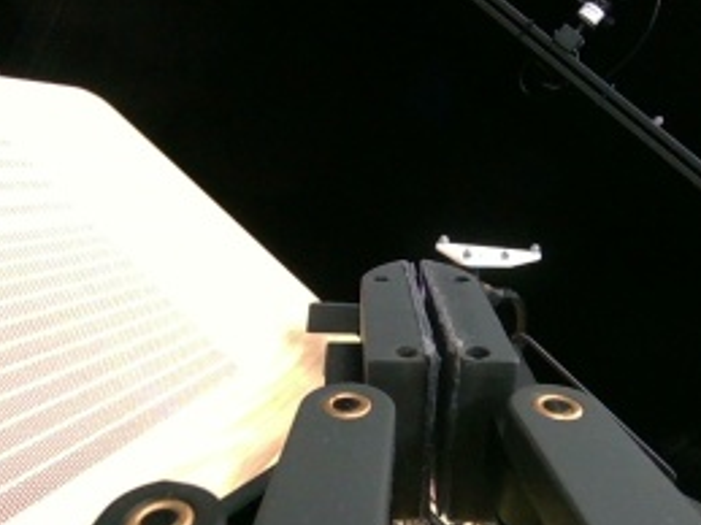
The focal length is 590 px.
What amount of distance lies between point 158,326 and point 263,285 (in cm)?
13.9

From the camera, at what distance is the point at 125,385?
1.060 feet

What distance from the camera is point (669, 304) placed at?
1215 millimetres

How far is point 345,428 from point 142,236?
1.359 ft

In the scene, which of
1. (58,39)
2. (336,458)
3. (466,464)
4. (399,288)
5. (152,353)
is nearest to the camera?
(336,458)

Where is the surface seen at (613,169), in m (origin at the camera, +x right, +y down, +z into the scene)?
(0.538, -0.191, 1.191)

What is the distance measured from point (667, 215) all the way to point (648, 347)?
291 millimetres

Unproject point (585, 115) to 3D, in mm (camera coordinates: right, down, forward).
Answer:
(479, -300, 1184)

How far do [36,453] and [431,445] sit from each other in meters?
0.238

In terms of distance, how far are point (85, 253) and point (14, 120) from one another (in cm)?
15.2

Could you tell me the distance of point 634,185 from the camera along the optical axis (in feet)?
3.885

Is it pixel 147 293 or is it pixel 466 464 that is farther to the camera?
pixel 147 293

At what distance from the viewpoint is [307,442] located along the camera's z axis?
6.4 centimetres

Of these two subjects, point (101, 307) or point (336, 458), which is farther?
point (101, 307)

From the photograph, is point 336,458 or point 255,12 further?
point 255,12

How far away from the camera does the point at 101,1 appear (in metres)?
1.515

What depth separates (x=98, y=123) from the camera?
550 mm

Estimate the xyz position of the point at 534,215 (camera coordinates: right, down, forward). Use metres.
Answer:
(0.399, -0.103, 1.266)

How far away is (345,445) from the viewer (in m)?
0.063

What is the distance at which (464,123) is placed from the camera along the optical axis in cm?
127.2

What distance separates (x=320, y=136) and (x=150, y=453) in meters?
1.162

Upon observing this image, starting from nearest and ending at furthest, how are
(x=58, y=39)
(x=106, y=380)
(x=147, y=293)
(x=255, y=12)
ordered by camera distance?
(x=106, y=380) → (x=147, y=293) → (x=255, y=12) → (x=58, y=39)

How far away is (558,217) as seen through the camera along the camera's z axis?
1251mm
